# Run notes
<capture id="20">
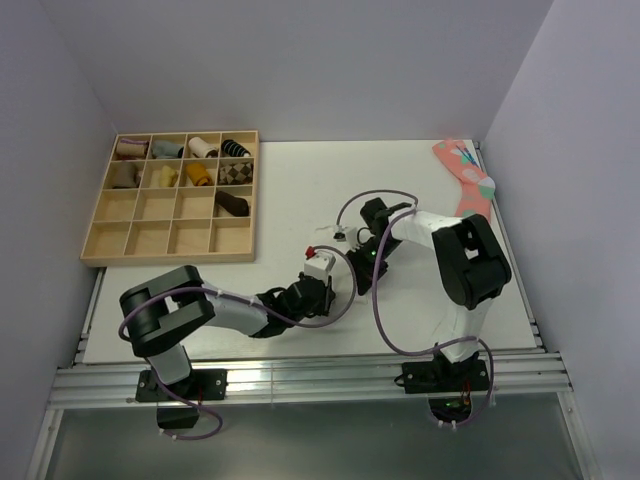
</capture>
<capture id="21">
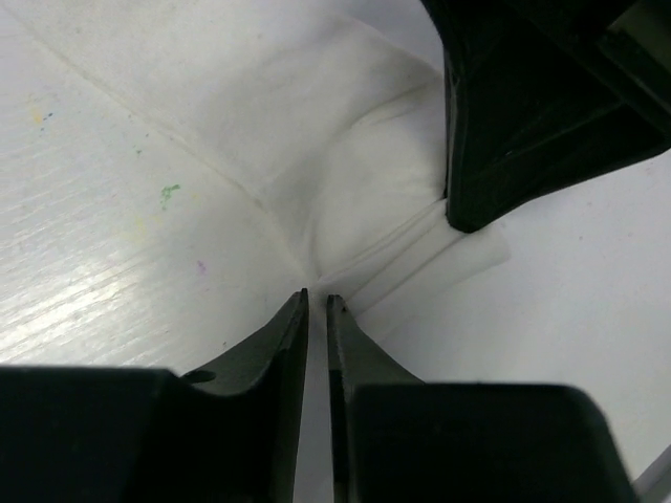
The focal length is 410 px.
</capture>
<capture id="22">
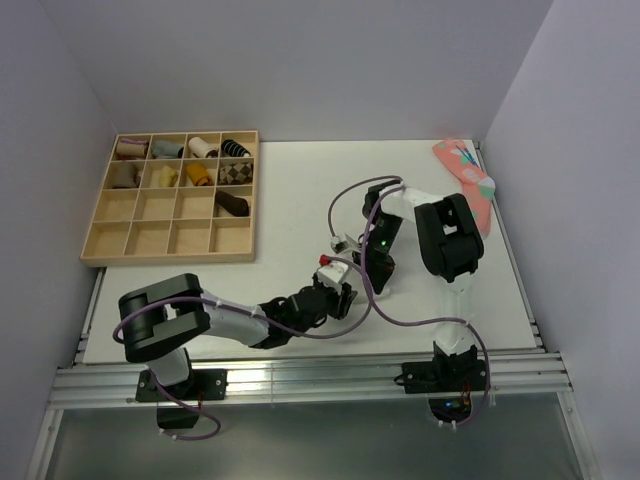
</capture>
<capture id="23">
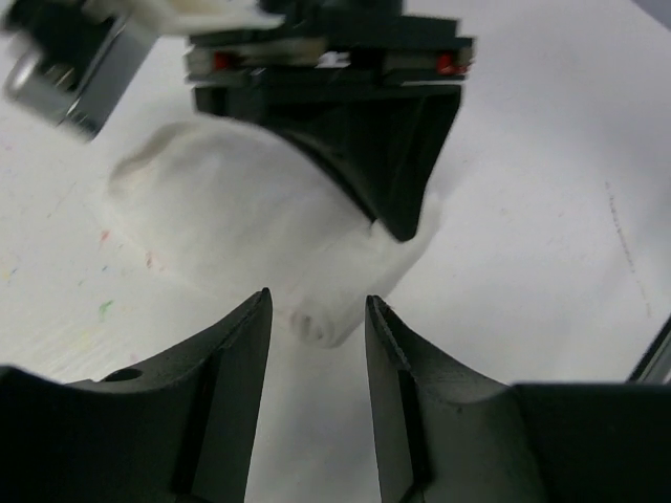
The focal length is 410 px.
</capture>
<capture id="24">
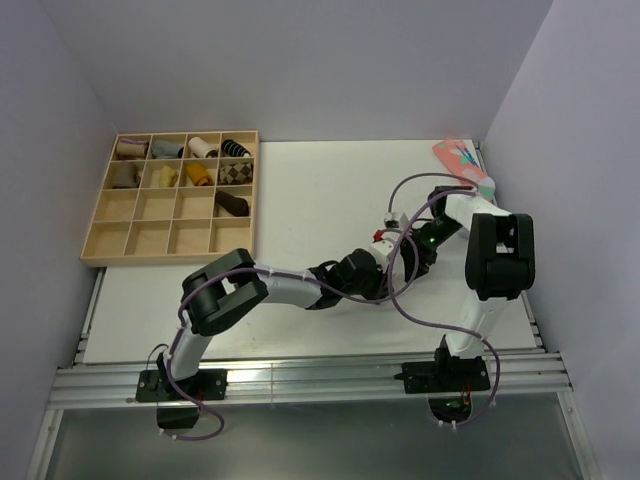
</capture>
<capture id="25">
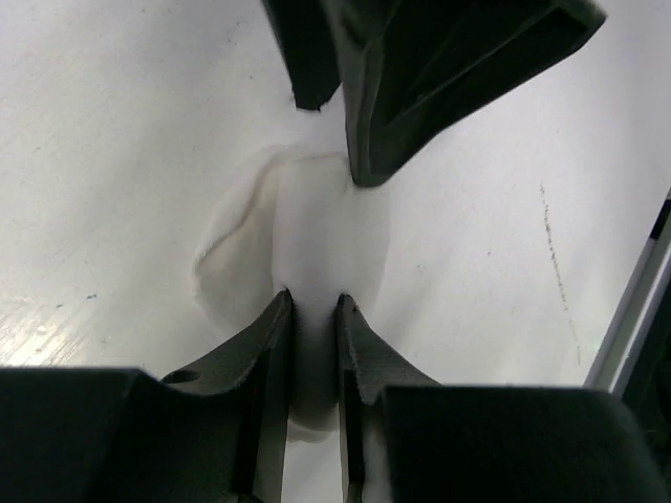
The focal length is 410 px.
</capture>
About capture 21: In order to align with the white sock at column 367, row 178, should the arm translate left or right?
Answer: Easy: right.
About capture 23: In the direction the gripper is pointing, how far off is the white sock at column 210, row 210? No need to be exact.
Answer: 8 centimeters or so.
